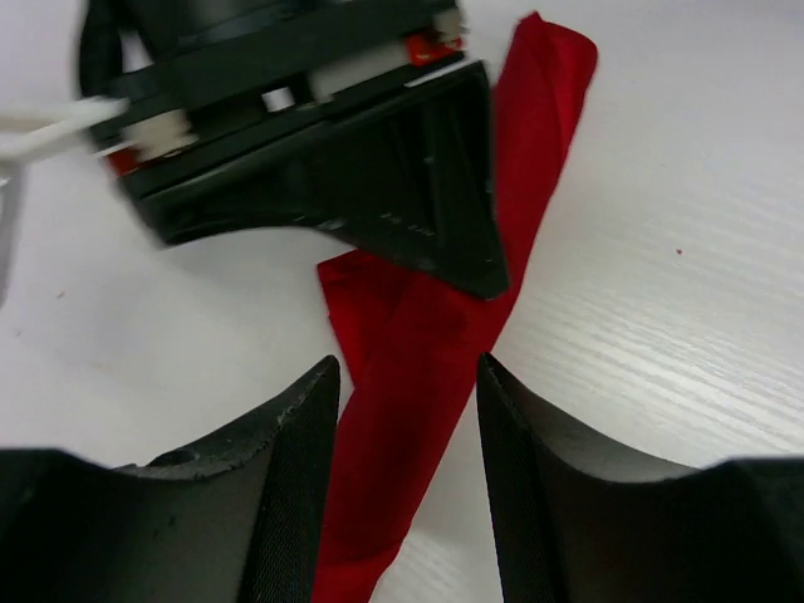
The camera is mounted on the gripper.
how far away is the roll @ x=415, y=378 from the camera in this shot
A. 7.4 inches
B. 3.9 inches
A
